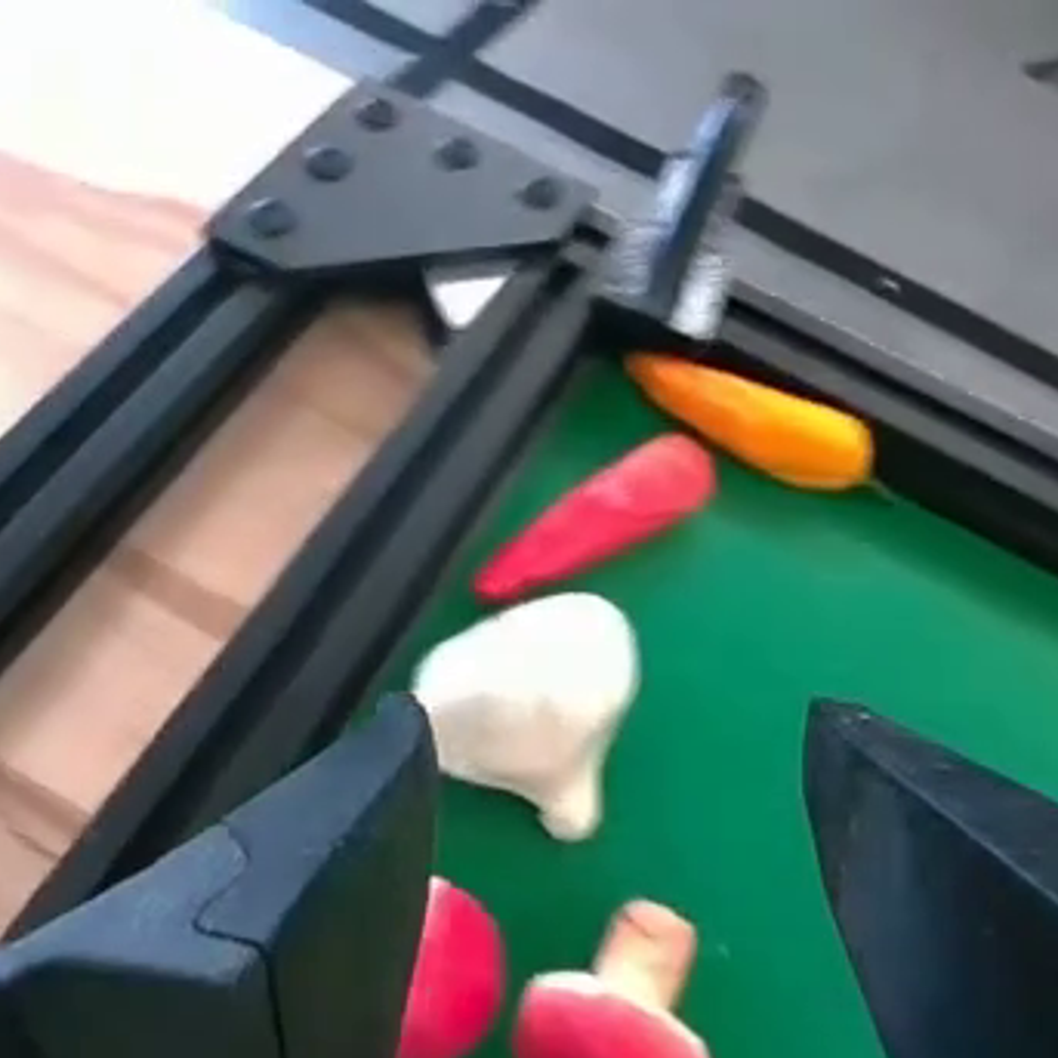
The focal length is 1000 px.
Does the width of the whitish bulb exceed 0.6 in?
[a] Yes
[b] No

[a] Yes

Estimate the camera's range to the whitish bulb.
[a] 4 in
[b] 6 in

[b] 6 in

